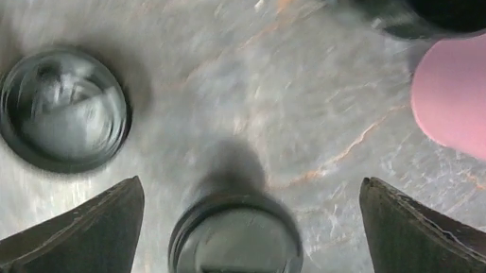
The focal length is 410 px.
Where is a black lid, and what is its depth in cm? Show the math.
Pixel: (60, 106)
Edge pixels: (20, 62), (104, 162)
Apparent span = sqrt((104 - 20)^2 + (162 - 62)^2) = 131 px
True span ≈ 9.0 cm
Distance from the camera = focal length * true span / apparent span = 410 * 9.0 / 131 = 28.2 cm
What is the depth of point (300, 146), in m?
0.356
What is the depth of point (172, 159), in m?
0.342
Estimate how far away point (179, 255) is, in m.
0.251
